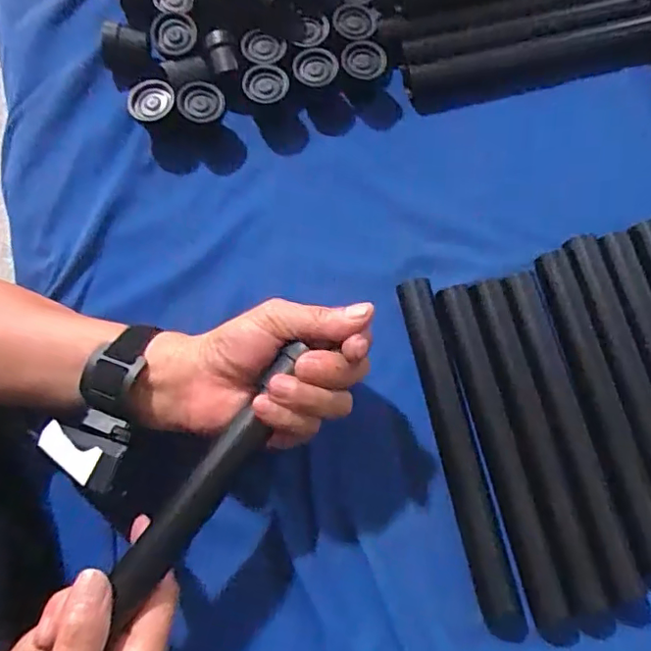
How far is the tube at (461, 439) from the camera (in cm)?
37.4
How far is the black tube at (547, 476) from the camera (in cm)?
37.2
